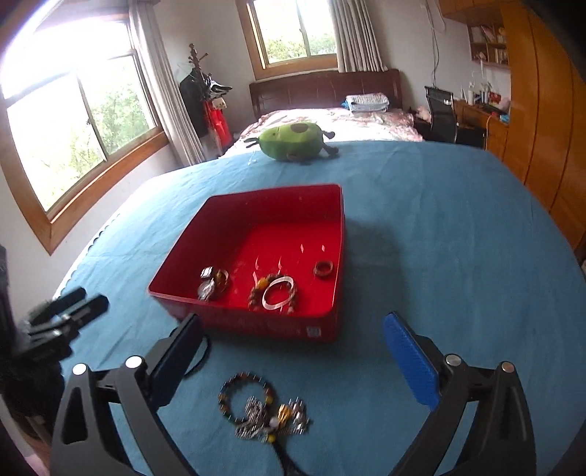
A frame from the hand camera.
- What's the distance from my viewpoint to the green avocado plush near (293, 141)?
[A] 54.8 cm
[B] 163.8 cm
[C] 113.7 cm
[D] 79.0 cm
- A
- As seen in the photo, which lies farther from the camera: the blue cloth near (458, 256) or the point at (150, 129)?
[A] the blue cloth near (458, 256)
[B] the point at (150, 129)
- B
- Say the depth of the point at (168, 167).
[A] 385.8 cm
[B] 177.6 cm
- B
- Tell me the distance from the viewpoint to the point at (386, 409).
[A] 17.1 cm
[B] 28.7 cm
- A
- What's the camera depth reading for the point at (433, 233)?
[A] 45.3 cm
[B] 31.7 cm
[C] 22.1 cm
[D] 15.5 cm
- B
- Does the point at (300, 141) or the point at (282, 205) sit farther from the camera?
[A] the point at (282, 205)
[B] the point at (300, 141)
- B
